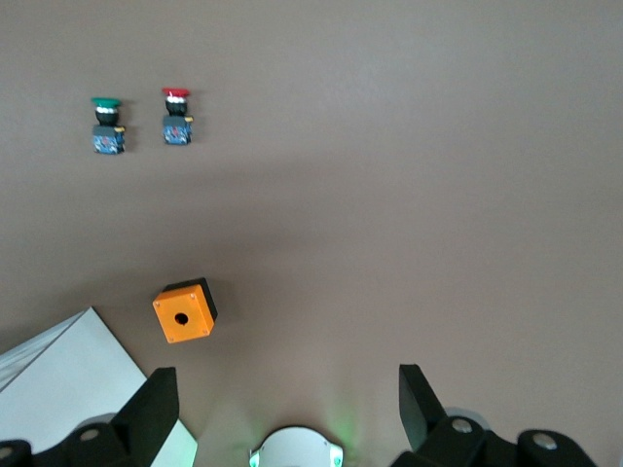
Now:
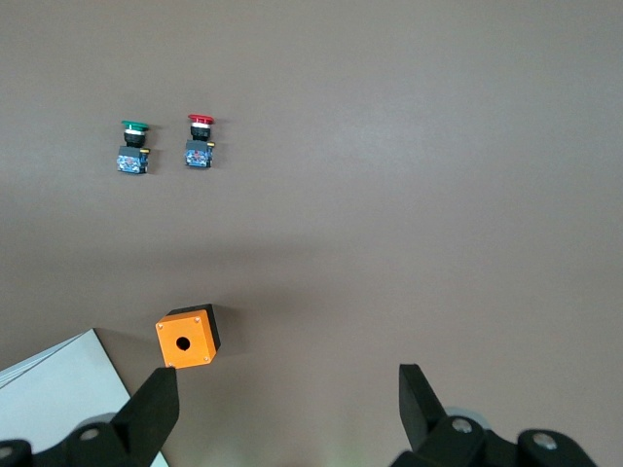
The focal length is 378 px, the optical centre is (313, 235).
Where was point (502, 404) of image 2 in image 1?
[485, 351]
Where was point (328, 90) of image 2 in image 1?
[308, 53]
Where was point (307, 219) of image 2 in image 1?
[294, 190]
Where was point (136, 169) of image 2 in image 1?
[113, 150]
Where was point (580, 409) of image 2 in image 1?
[555, 351]
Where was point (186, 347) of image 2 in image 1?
[185, 322]
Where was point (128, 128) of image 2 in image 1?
[100, 106]
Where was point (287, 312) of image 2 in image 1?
[280, 281]
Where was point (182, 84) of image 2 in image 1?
[151, 52]
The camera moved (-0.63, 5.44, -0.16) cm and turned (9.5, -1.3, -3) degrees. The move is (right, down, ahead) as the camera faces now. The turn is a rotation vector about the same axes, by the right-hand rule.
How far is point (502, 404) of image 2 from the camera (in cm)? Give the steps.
In image 1: (485, 351)
Lens distortion: small
Corrected for the turn = (485, 351) rotated by (-9.5, 1.3, 3) degrees = (500, 436)
Parallax in y = 436 - 404 = 32 px
Pixels from centre = 436 - 235 = 201 px
Depth = (focal length · move down - pixels from centre · move ahead) / parallax = (378 · 5.44 - 201 · (-0.16)) / 32 = (2056.32 - (-32.16)) / 32 = 2088.48 / 32 = 65.3 cm
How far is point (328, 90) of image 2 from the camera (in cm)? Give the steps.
In image 1: (308, 53)
Lens distortion: small
Corrected for the turn = (308, 53) rotated by (-9.5, 1.3, 3) degrees = (324, 125)
Parallax in y = 125 - 90 = 35 px
Pixels from centre = 125 - 235 = -110 px
Depth = (focal length · move down - pixels from centre · move ahead) / parallax = (378 · 5.44 - (-110) · (-0.16)) / 35 = (2056.32 - 17.6) / 35 = 2038.72 / 35 = 58.2 cm
